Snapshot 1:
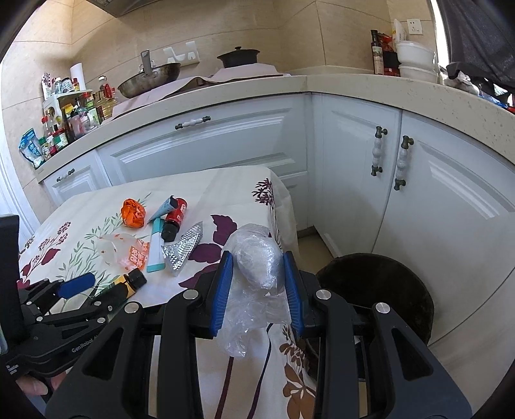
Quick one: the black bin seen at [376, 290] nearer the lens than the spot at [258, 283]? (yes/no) No
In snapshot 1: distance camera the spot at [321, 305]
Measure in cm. 7.1
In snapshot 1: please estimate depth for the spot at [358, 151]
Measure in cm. 46.9
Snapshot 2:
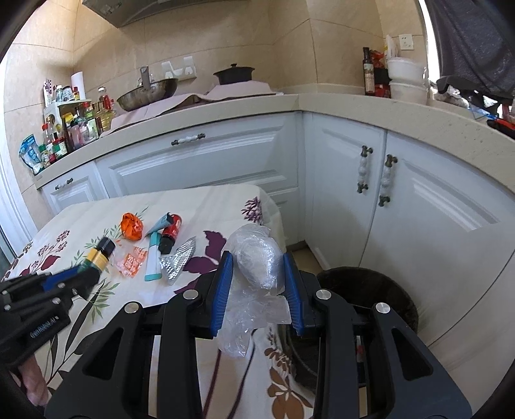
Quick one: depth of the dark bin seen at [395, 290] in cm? 32.8
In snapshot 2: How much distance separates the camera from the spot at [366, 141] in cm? 39.4
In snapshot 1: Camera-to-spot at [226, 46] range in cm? 84.6
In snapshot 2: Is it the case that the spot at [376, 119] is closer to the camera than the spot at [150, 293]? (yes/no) No
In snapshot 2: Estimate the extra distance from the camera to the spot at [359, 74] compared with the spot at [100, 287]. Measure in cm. 47.1
